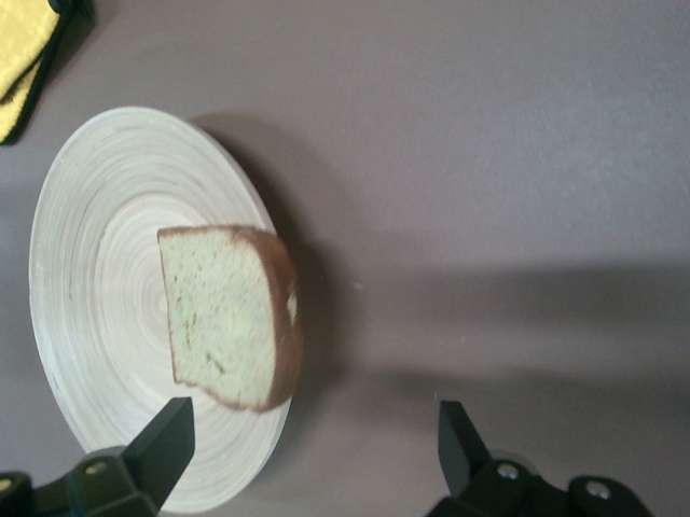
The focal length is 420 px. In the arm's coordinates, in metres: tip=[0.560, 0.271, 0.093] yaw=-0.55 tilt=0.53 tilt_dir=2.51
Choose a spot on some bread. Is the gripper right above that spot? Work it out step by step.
Bread: at (225, 317)
Where the gripper would land: (410, 348)
Offset right in the picture ~ -0.097 m
Offset up in the picture ~ 0.020 m
Picture right, in the arm's axes = (cos(yaw), sin(yaw)) = (cos(-0.55), sin(-0.55)) = (0.853, -0.523)
Picture up, in the arm's axes = (-sin(yaw), cos(yaw)) = (0.523, 0.853)
Move = offset right * picture right + offset up * picture up = -0.097 * (0.853, -0.523) + 0.020 * (0.523, 0.853) = (-0.072, 0.068) m
Goal = tip + move = (0.560, 0.271) + (-0.072, 0.068) = (0.488, 0.339) m
Distance to move = sqrt((-0.072)**2 + 0.068**2) = 0.099 m
Lined up (within 0.02 m)? 0.099 >= 0.02, so no
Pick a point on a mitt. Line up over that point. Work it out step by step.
Mitt: at (23, 55)
Where the gripper would land: (410, 348)
Offset right in the picture ~ -0.360 m
Offset up in the picture ~ 0.235 m
Picture right, in the arm's axes = (cos(yaw), sin(yaw)) = (cos(-0.55), sin(-0.55)) = (0.853, -0.523)
Picture up, in the arm's axes = (-sin(yaw), cos(yaw)) = (0.523, 0.853)
Move = offset right * picture right + offset up * picture up = -0.360 * (0.853, -0.523) + 0.235 * (0.523, 0.853) = (-0.184, 0.389) m
Goal = tip + move = (0.560, 0.271) + (-0.184, 0.389) = (0.376, 0.660) m
Distance to move = sqrt((-0.184)**2 + 0.389**2) = 0.430 m
Already lined up (within 0.02 m)? 0.430 >= 0.02, so no
